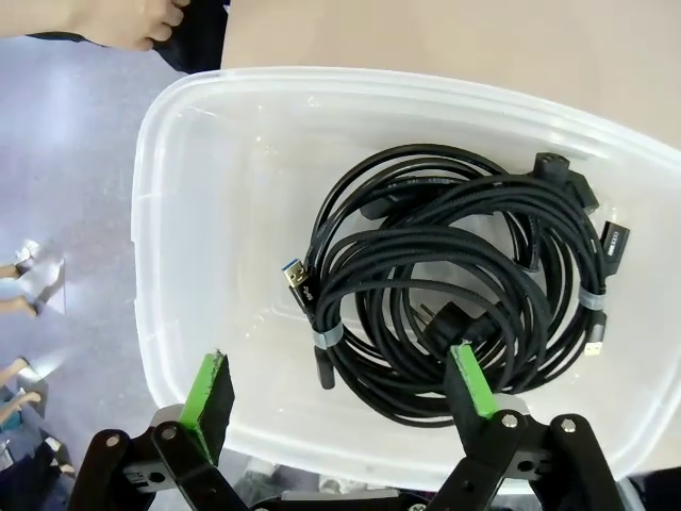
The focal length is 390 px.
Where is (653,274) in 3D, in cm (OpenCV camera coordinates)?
(27.1, 1.0, 25.4)

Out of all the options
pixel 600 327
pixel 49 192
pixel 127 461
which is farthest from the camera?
pixel 49 192

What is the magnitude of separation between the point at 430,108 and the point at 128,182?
55.33 inches

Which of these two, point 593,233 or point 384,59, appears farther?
point 384,59

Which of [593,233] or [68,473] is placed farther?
[68,473]

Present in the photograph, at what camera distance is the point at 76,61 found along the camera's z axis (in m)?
1.175

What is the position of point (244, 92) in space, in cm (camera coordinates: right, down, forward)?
(-4.5, -8.0, 16.5)

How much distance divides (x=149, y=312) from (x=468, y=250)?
0.184 m

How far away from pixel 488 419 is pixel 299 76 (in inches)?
5.98

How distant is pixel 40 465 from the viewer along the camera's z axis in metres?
1.751

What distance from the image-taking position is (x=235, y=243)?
27.8cm

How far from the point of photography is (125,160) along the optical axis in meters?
1.250

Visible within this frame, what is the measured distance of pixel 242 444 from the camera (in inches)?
8.37

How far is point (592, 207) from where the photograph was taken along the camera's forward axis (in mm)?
211

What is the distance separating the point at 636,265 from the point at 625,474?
0.557 feet

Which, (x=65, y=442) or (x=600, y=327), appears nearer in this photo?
(x=600, y=327)

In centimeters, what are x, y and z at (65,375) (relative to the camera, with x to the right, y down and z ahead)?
(-146.0, 60.1, 162.3)

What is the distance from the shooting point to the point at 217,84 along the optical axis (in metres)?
0.162

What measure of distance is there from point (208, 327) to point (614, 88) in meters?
0.357

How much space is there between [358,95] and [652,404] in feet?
0.844

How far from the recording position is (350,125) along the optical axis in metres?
0.230

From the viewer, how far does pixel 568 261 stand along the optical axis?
0.220 m

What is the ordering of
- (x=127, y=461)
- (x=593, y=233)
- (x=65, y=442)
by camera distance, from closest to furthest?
(x=127, y=461) < (x=593, y=233) < (x=65, y=442)
